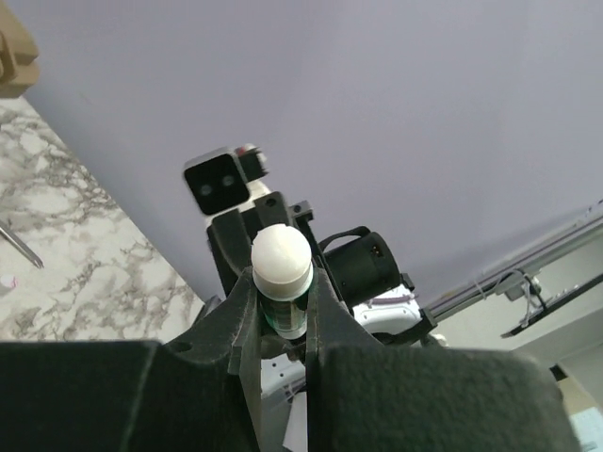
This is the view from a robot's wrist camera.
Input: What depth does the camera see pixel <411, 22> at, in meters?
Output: 0.640 meters.
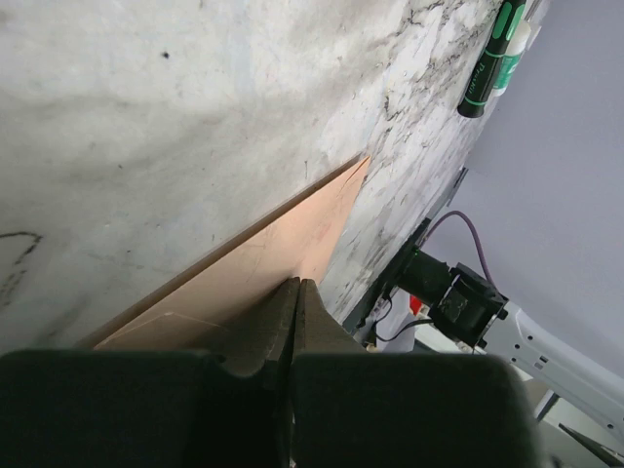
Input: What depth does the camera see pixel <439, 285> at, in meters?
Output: 0.516 meters.
